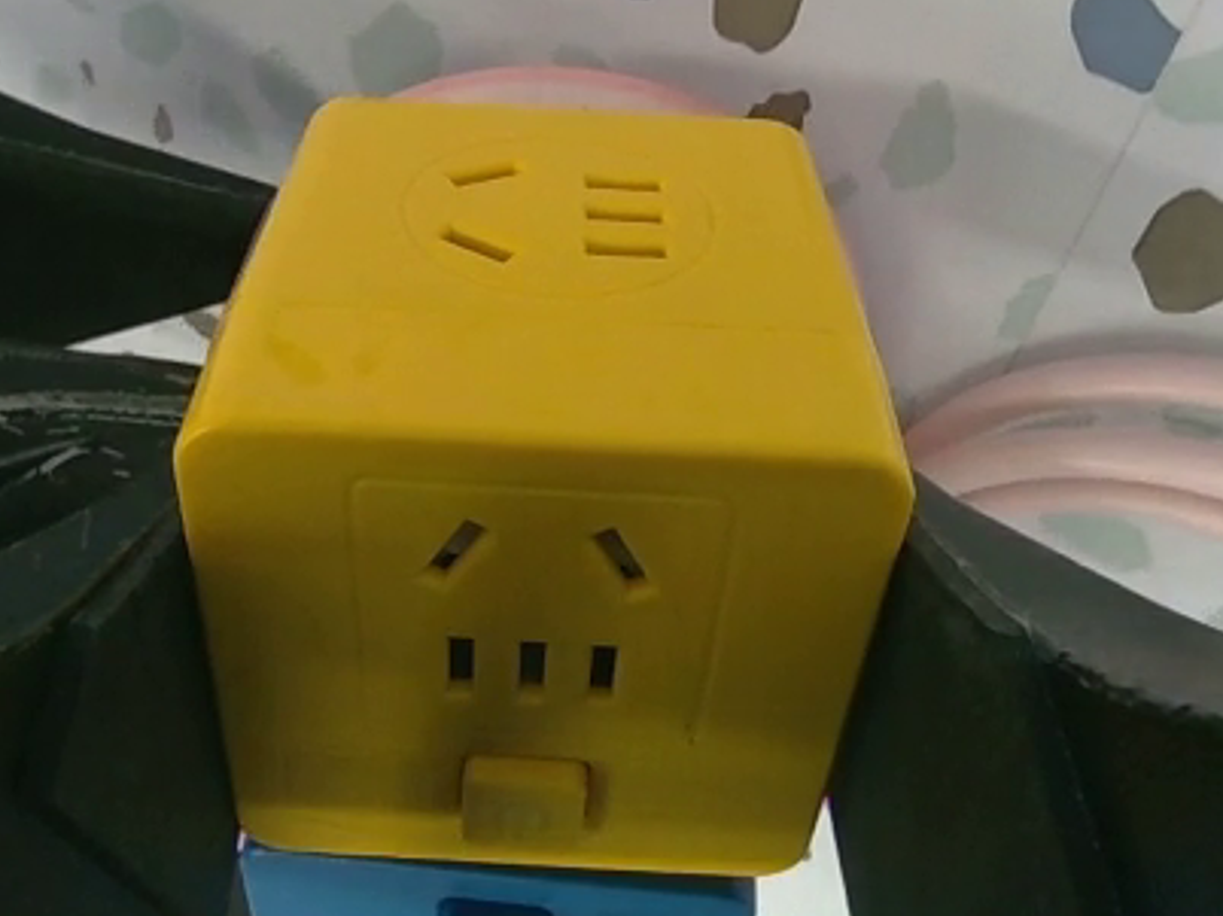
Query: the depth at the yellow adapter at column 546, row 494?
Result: 9.4 centimetres
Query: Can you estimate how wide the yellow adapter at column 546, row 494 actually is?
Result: 5.9 centimetres
